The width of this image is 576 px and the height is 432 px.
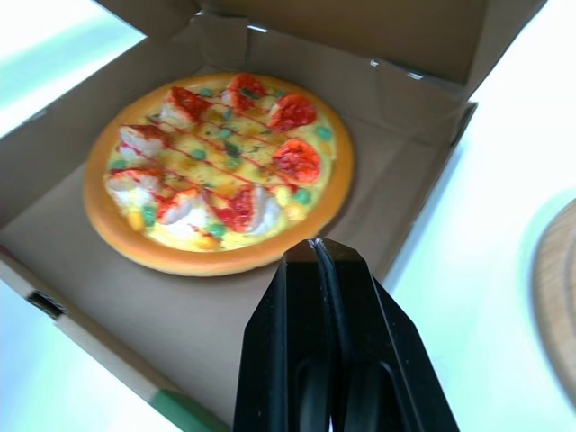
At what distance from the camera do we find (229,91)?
0.237m

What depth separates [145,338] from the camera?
0.181m

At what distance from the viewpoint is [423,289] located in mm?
190

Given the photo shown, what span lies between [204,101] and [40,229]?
0.441 feet

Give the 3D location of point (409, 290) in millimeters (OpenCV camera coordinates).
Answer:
(63, 39, 190)

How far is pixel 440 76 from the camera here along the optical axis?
0.665ft

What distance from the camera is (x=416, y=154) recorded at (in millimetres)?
233

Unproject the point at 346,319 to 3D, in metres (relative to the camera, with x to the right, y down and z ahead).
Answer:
(0.010, 0.018, 0.064)

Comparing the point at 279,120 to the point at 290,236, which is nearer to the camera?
the point at 290,236

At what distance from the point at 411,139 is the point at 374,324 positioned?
0.648 ft

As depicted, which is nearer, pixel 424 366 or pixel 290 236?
pixel 424 366

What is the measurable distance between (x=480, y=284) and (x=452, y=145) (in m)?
0.087

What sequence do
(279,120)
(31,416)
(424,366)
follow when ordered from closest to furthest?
(424,366) < (31,416) < (279,120)

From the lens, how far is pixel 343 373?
6.0 cm

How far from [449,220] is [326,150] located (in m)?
0.085

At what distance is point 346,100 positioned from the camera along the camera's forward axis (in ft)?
0.820

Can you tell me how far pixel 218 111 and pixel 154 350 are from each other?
5.98 inches

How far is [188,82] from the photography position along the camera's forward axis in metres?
0.257

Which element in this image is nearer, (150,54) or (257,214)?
(257,214)

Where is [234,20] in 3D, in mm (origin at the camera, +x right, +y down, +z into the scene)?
(-42, -145, 258)

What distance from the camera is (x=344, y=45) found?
0.226 meters

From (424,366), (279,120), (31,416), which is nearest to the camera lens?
(424,366)
